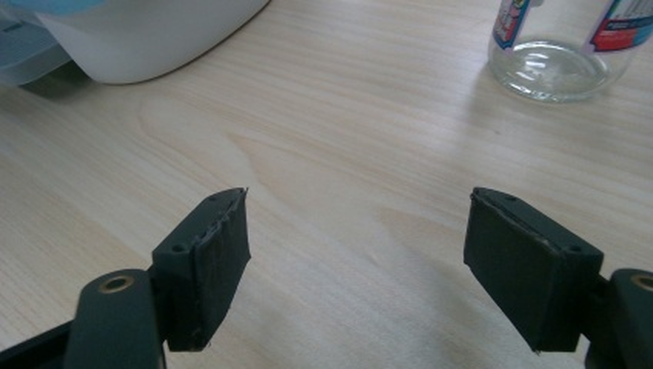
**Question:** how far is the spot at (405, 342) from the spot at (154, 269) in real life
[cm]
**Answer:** 8.3 cm

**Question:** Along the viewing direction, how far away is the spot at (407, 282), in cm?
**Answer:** 12.1 cm

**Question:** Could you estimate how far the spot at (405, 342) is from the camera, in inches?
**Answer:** 4.3 in

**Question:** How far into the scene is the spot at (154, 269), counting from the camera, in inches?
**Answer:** 2.5 in

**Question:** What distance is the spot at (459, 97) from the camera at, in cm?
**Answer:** 17.4 cm

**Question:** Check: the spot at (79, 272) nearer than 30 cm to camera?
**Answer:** Yes

